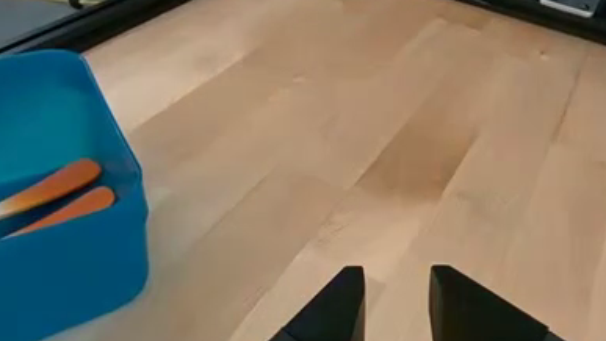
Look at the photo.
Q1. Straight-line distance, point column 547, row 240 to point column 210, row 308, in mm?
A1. 184 mm

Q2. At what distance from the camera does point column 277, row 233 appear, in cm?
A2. 27.0 cm

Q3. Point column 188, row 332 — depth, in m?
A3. 0.225 m

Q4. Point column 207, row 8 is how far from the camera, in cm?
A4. 46.9 cm

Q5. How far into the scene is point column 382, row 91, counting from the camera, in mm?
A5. 379 mm

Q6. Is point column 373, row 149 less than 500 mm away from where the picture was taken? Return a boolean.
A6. true

